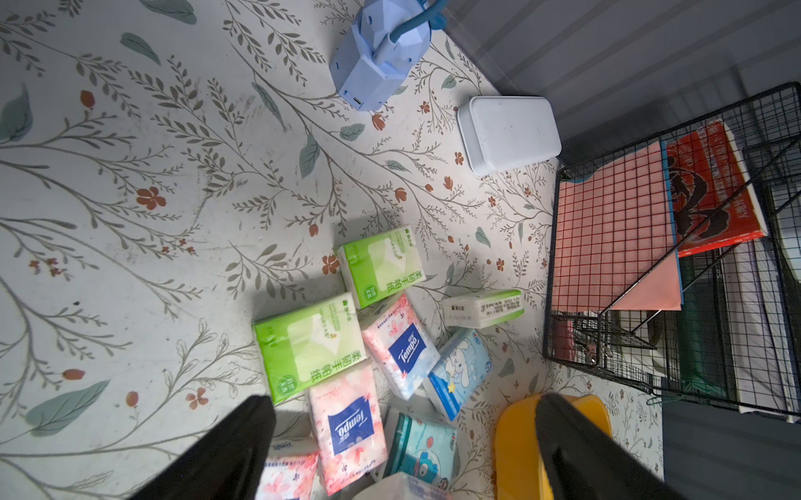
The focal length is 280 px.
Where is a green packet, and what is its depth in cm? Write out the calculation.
Location: (310, 341)
Opposite edges: (263, 363), (360, 332)
Size in the image = √((360 − 263)² + (363 − 332)²) = 102 px
True size ≈ 7.0 cm
Depth = focal length × true size / size in the image = 280 × 7.0 / 102 = 19.2 cm
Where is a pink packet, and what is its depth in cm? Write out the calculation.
Location: (343, 400)
Opposite edges: (315, 433), (381, 422)
Size in the image = √((381 − 315)² + (433 − 422)²) = 67 px
True size ≈ 5.0 cm
Depth = focal length × true size / size in the image = 280 × 5.0 / 67 = 20.9 cm
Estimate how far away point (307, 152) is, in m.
0.249
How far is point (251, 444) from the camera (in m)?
0.083
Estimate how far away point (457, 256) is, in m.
0.336
